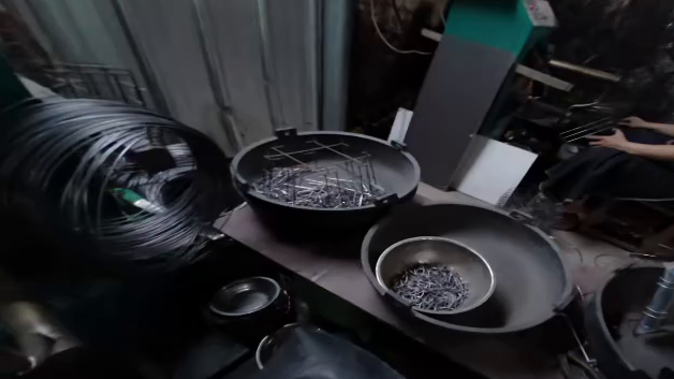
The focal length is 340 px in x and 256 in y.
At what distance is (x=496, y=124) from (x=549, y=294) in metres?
1.44

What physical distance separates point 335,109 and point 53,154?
4.585 ft

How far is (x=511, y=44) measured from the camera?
4.311 ft

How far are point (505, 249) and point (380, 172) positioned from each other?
0.40 meters

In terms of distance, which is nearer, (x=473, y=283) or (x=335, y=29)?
(x=473, y=283)

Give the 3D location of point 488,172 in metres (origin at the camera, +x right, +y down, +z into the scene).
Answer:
(0.750, -0.125, 1.603)

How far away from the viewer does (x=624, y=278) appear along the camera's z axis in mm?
528

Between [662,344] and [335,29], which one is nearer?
[662,344]

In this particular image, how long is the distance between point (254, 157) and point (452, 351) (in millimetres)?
687

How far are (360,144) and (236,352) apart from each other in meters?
0.83

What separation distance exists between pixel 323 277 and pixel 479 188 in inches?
48.13

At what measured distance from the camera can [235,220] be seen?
850mm

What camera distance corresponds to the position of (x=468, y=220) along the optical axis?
2.363ft

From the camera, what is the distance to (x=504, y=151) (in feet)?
5.14

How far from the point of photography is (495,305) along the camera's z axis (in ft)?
1.79

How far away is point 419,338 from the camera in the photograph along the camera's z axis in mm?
531

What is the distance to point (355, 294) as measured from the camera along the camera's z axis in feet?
2.05

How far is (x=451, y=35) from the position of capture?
4.760ft

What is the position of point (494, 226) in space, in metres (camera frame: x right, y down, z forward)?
(0.349, 0.104, 0.697)

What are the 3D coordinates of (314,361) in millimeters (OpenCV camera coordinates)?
(-33, 317, 457)
